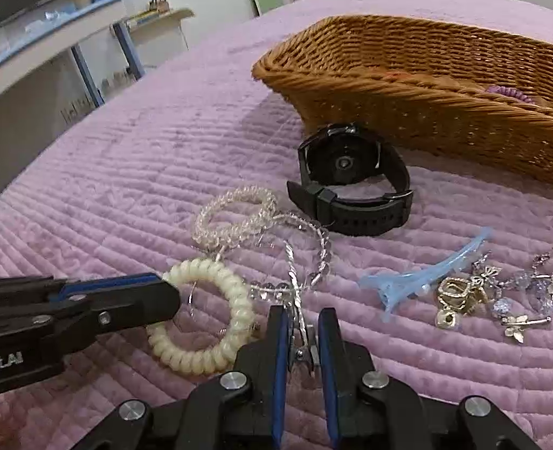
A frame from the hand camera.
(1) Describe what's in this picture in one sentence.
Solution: Black gripper jaws are over a pink quilted cover with a watch, coiled hair ties, a light blue clip and some jewellery on it, and a wicker basket behind.
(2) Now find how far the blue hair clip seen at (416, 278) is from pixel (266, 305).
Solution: I'd say 7.0 cm.
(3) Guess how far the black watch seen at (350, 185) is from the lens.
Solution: About 20.5 cm from the camera.
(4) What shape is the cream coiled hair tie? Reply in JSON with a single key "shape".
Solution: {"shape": "ring"}
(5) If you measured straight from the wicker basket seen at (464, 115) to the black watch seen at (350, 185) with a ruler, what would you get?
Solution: I get 8.4 cm.
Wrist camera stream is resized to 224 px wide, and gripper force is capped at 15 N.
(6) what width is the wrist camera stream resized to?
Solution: 224 px
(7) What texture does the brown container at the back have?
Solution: It has a woven wicker texture.
